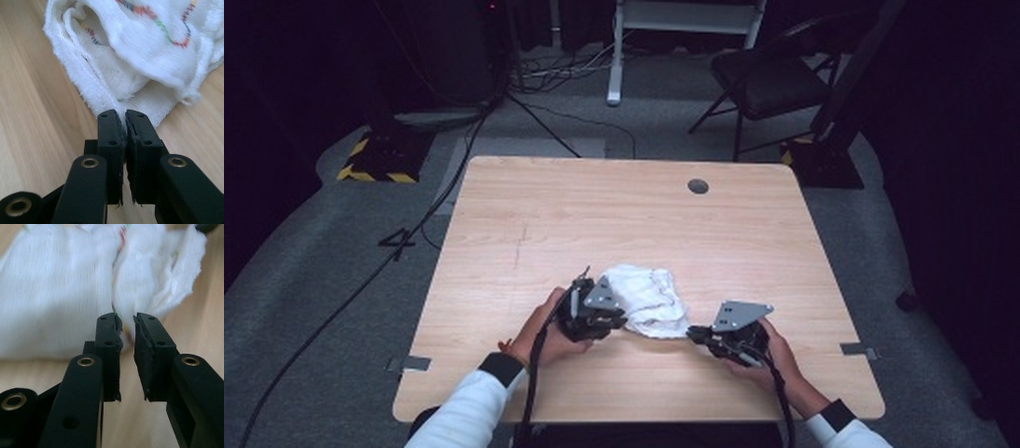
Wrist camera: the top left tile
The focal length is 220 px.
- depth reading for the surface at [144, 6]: 10.9 cm
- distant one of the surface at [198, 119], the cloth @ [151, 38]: the surface at [198, 119]
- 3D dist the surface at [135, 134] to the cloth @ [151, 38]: 5.0 cm
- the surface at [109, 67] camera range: 11.3 cm
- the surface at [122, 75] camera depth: 11.0 cm
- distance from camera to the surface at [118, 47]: 9.9 cm
